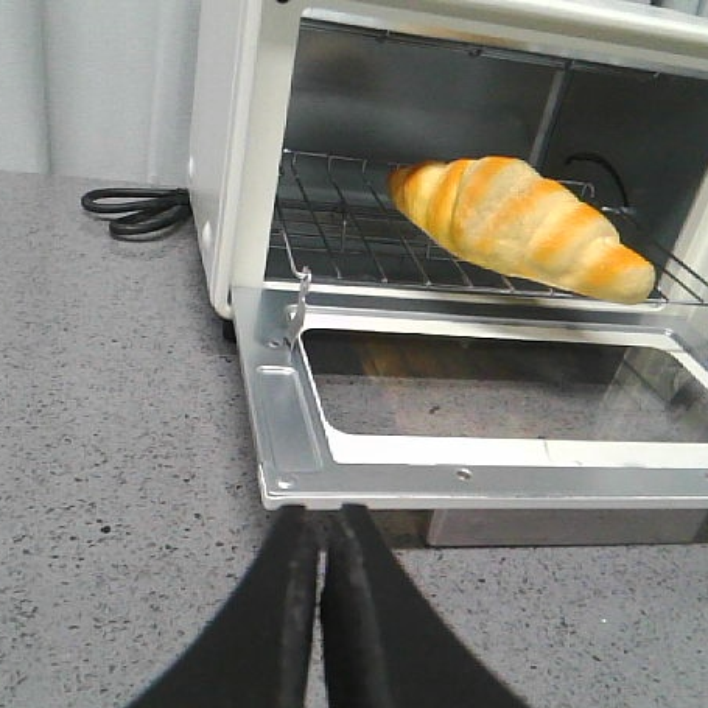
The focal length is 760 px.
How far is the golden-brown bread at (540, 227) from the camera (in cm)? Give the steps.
Real span: about 15.1 cm
Opposite edges: (391, 174), (652, 267)
Span in pixels = sqrt((652 - 391)^2 + (267 - 174)^2) = 277 px
Distance from the camera = focal length * real span / span in pixels = 760 * 15.1 / 277 = 41.4 cm
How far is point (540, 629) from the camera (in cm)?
29.4
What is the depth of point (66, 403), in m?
0.367
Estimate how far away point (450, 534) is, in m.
0.319
